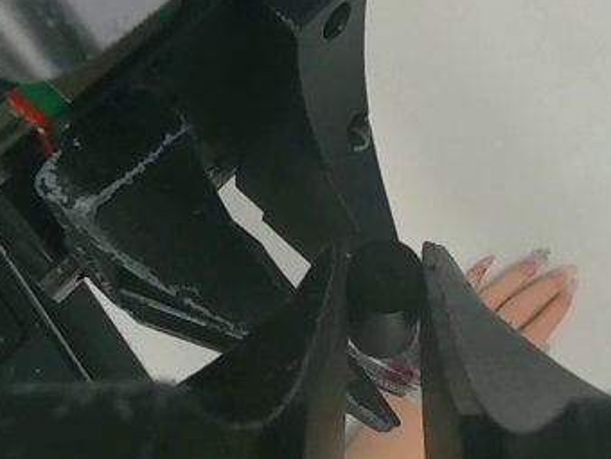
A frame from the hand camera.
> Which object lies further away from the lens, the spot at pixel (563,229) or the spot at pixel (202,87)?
The spot at pixel (563,229).
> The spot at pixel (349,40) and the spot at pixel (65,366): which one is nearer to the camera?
The spot at pixel (349,40).
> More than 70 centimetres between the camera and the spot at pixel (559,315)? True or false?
False.
